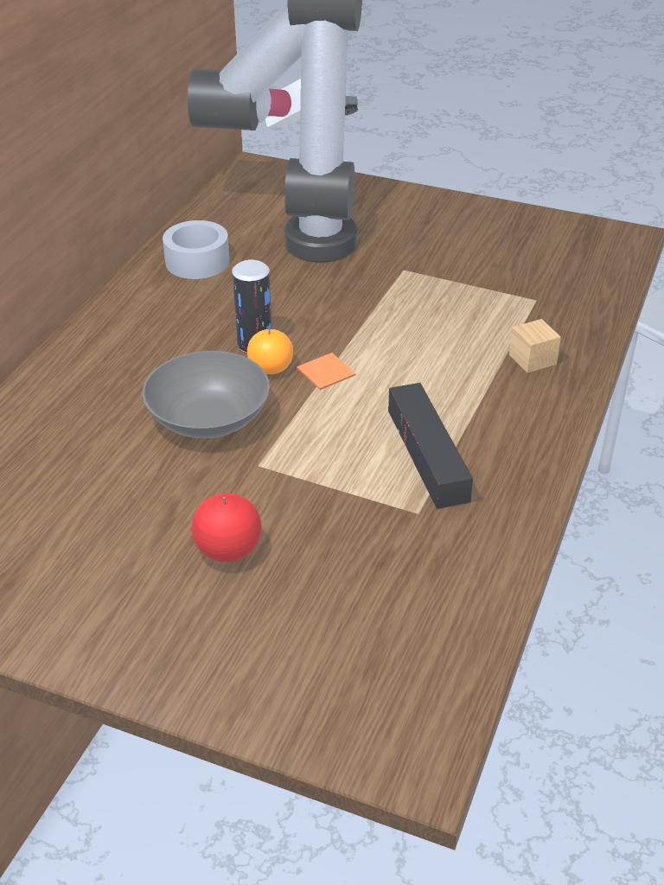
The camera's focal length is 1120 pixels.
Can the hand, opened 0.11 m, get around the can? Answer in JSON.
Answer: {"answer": true}
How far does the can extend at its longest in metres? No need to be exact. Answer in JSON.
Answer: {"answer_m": 0.1}
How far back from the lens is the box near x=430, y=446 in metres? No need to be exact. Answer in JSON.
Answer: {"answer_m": 1.4}
